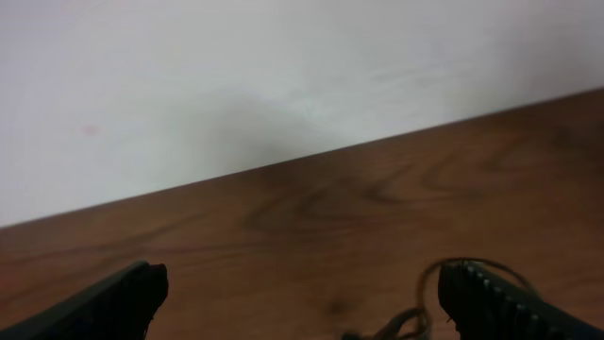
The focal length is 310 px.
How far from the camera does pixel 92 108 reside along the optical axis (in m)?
0.384

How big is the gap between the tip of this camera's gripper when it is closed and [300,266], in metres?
0.366

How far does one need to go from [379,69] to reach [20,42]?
41.0 cm

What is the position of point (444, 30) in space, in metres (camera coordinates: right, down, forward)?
(0.183, -0.182, 0.396)

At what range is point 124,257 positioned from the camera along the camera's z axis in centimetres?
48.3

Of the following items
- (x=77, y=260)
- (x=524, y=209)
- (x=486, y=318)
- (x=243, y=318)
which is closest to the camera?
(x=486, y=318)

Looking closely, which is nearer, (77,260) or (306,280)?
(306,280)

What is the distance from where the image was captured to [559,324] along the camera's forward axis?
6.1 centimetres

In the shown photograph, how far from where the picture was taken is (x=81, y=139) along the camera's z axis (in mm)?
421

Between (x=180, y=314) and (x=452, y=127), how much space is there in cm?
53.9

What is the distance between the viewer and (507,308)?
0.226 ft

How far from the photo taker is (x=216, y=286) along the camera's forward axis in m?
0.442

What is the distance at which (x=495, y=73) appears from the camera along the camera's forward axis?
1.575 feet

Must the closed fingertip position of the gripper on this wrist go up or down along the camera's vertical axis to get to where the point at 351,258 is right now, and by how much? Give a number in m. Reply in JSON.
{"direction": "down", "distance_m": 0.093}

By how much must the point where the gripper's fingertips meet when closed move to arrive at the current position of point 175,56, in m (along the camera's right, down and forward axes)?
(-0.148, -0.165, 0.255)

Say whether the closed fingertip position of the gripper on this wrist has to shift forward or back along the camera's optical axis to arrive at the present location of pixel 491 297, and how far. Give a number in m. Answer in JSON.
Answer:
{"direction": "back", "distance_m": 0.021}

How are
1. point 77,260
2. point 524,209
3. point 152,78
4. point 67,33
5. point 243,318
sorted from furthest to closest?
point 77,260 > point 524,209 > point 243,318 > point 152,78 > point 67,33

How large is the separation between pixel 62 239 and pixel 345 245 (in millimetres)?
475

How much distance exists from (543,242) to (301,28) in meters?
0.436

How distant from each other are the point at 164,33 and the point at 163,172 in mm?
252

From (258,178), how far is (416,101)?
295 millimetres

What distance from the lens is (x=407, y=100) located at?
49.1 cm

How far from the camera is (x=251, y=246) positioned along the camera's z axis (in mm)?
472

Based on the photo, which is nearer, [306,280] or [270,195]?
[306,280]

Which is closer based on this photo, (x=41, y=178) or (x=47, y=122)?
(x=47, y=122)

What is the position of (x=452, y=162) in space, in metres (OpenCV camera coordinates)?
(0.249, -0.013, 0.514)

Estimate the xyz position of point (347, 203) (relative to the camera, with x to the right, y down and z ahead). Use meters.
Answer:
(0.070, 0.053, 0.493)
